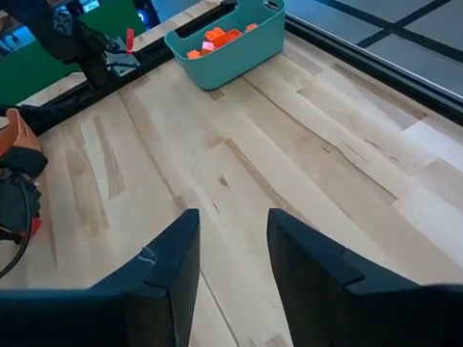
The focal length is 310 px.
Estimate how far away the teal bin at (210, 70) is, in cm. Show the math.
Real size ≈ 18.8 cm
Edges: (181, 65), (284, 18)
Apparent size = √((284 - 181)² + (65 - 18)²) = 113 px
Distance from the camera = focal length · real size / apparent size = 310 · 18.8 / 113 = 51.6 cm
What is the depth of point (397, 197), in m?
0.35
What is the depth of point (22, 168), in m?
0.44
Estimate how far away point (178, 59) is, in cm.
54.2
